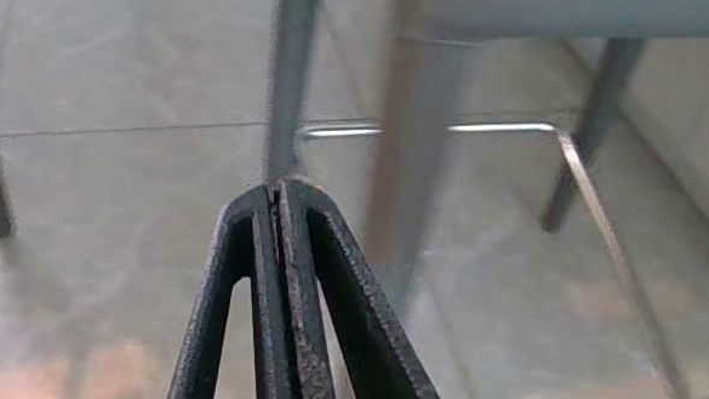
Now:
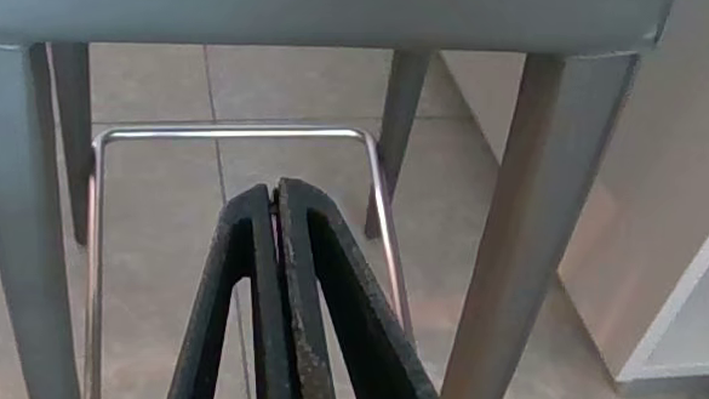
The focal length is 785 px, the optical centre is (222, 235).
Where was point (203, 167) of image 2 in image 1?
[368, 165]
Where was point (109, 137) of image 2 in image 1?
[306, 136]
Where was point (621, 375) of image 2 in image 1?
out of view
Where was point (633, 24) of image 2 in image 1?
out of view
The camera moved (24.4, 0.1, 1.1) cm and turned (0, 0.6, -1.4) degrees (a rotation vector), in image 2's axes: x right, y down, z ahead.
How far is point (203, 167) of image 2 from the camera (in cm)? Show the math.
Match in image 1: (368, 165)
Lens distortion: small
With the camera's turn undone = (368, 165) rotated by (0, -0.6, 1.4) degrees = (361, 169)
Disparity in x = 361 - 203 = 158 px
Pixels from centre = 361 - 222 = 139 px
Depth = (focal length * move right - pixels from centre * move ahead) / disparity = (785 * 24.4 - 139 * 1.1) / 158 = (19154 - 152.9) / 158 = 19001.1 / 158 = 120.3 cm
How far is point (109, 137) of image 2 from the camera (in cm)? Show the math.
Match in image 1: (306, 136)
Lens distortion: small
With the camera's turn undone = (306, 136) rotated by (0, -0.6, 1.4) degrees = (300, 138)
Disparity in x = 300 - 109 = 191 px
Pixels from centre = 300 - 222 = 78 px
Depth = (focal length * move right - pixels from centre * move ahead) / disparity = (785 * 24.4 - 78 * 1.1) / 191 = (19154 - 85.8) / 191 = 19068.2 / 191 = 99.8 cm
